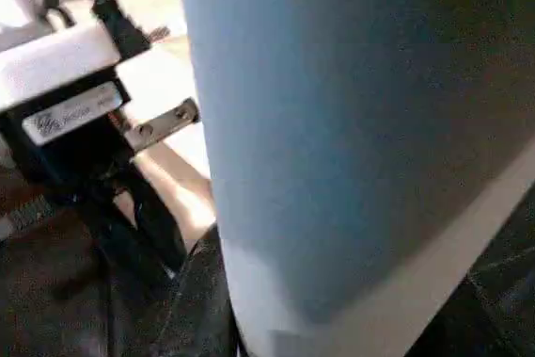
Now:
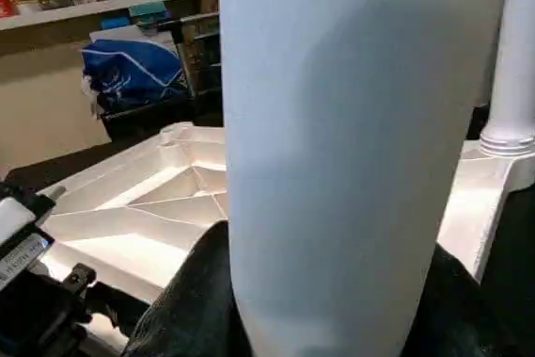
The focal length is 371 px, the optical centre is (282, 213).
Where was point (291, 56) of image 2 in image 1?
out of view
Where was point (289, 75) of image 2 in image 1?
out of view
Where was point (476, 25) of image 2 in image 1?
out of view
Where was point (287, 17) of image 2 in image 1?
out of view
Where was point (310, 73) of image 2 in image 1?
out of view
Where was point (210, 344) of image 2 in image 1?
on the gripper
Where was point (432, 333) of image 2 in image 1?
on the gripper
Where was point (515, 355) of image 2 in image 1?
on the gripper
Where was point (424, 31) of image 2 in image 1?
out of view
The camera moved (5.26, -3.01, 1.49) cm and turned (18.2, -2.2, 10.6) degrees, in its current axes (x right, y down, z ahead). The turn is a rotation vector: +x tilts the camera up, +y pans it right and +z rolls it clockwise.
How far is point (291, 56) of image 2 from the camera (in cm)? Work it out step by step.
Match in image 1: out of view, so can't triangulate
Depth ≈ 4.5 cm
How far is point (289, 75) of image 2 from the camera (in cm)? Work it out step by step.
Match in image 1: out of view, so can't triangulate
Depth ≈ 4.5 cm
